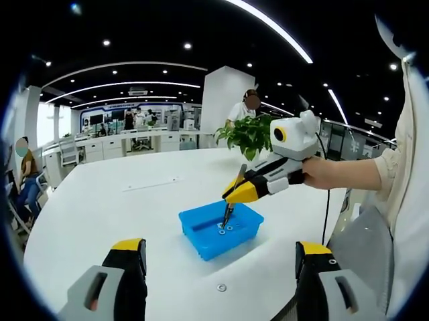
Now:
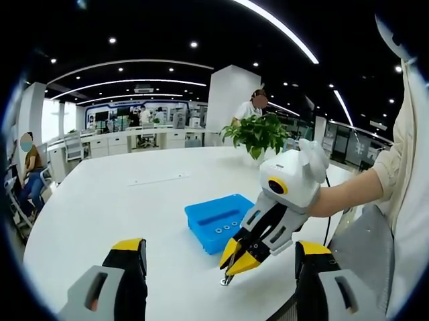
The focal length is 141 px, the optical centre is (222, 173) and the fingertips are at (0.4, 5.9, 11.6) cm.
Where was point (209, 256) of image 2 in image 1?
[205, 262]
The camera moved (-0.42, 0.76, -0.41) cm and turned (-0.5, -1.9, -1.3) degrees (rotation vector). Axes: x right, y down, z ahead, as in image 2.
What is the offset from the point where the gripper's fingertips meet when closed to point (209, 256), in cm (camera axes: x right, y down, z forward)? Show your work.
Same point in image 1: (205, 262)
Lens distortion: too large to triangulate
Depth by eye ≈ 24.8 cm
Right of the camera ≈ -2.6 cm
Down from the camera ≈ 16.8 cm
From the fingertips = (right, down, depth) - fingertips = (-2.6, 16.8, 24.8) - (0.4, 5.9, 11.6) = (-3.0, 10.9, 13.2) cm
Would the fingertips close on that exact spot? no
